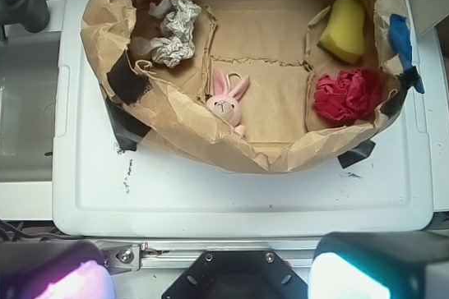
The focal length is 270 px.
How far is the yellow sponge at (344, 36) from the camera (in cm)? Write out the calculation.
True size ≈ 5.7 cm
Edge pixels: (337, 57), (359, 0)
Size in pixels = √((359 − 337)² + (57 − 0)²) = 61 px
Depth = focal length × true size ÷ size in pixels = 270 × 5.7 ÷ 61 = 25.2 cm
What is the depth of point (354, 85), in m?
0.240
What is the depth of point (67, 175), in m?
0.285
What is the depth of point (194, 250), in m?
0.272
